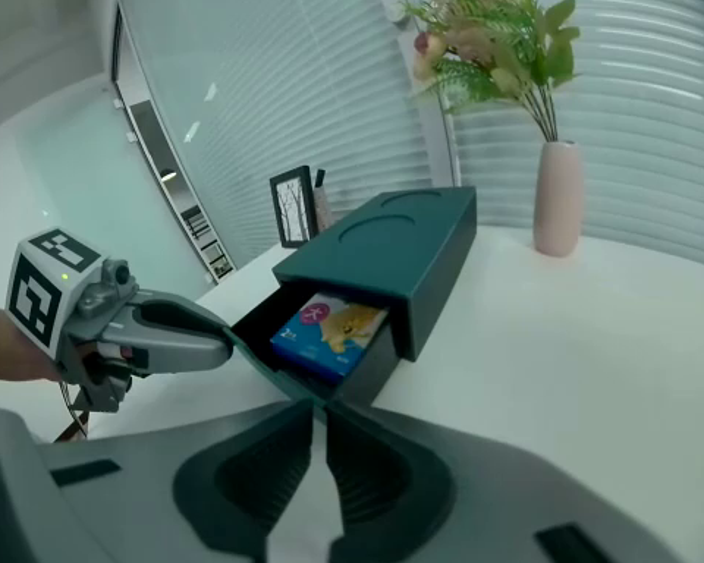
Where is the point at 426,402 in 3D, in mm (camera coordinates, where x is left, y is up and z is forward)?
(-53, -83, 140)

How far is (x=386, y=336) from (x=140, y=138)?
2.297 meters

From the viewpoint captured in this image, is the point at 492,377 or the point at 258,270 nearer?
the point at 492,377

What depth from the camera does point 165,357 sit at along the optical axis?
128mm

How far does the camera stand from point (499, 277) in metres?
0.223

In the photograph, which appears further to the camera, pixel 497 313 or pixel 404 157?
pixel 404 157

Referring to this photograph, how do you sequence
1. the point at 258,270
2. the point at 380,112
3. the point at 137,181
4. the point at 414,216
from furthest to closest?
the point at 137,181 → the point at 258,270 → the point at 380,112 → the point at 414,216

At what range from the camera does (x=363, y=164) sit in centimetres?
41.7

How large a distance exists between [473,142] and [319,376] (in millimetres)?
375

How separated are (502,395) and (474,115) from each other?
1.157 ft

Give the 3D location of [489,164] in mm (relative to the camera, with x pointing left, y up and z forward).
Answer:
(-212, 177, 297)

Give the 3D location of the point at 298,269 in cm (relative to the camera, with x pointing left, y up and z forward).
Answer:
(5.0, 1.2, 20.1)

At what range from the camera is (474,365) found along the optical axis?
0.500ft

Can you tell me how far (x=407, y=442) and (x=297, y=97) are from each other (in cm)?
56.8

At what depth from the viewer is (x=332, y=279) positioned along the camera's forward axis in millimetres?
170

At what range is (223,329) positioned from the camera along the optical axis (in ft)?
0.570

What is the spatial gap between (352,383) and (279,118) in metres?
0.575

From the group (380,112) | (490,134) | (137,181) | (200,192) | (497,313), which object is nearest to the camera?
(497,313)

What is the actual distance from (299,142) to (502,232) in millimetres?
448

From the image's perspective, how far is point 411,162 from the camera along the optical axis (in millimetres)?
362

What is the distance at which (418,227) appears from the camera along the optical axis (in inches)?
8.23

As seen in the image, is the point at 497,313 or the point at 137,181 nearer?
the point at 497,313

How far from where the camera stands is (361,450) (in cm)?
7.5
